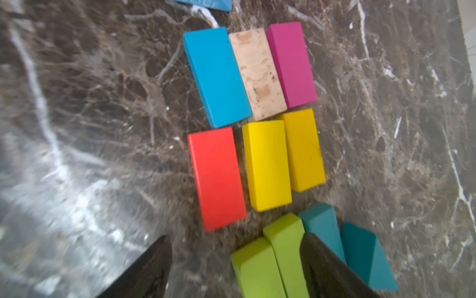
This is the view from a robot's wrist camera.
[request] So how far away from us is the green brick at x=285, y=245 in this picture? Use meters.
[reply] 0.127
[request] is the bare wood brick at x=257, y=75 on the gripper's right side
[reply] Yes.
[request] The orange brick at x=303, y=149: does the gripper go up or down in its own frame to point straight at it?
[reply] up
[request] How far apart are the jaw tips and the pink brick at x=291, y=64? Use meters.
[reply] 0.125
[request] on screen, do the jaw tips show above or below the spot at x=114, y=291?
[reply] Above.
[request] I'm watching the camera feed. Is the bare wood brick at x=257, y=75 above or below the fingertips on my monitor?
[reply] Above.
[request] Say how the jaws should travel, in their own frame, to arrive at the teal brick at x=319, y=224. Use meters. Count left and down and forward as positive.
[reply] -0.067, 0.026, 0.035
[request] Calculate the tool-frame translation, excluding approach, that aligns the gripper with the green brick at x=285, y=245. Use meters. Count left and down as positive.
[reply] -0.036, 0.031
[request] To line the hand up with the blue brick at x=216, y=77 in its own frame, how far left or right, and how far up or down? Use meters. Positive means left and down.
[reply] 0.015, -0.077
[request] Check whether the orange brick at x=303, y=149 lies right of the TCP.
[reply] Yes.
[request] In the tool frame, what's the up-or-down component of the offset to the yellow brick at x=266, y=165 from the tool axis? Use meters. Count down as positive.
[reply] -0.022
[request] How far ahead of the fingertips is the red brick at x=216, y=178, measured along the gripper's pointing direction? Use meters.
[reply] 0.028
